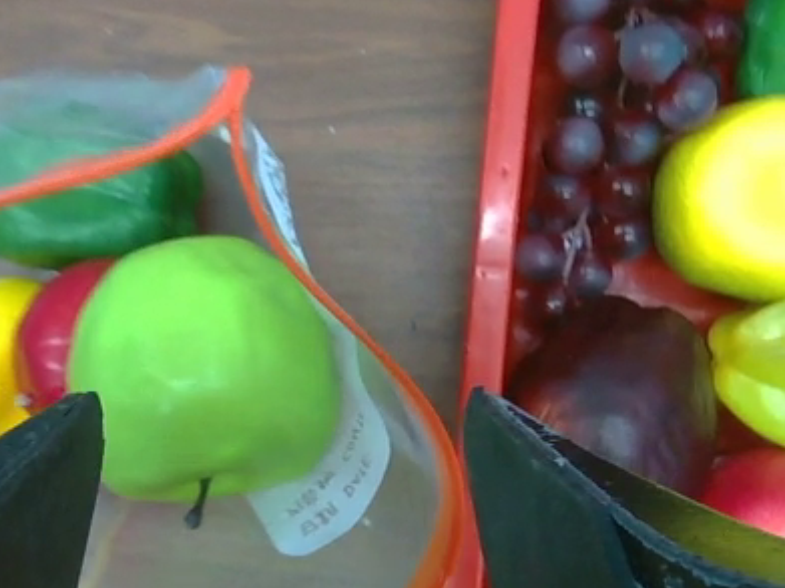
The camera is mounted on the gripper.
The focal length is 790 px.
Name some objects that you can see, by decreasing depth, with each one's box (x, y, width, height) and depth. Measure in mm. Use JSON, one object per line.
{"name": "red apple", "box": [14, 259, 100, 154], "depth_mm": 266}
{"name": "dark purple eggplant", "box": [506, 295, 211, 199], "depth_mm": 263}
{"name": "green apple", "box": [66, 235, 275, 291], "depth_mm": 195}

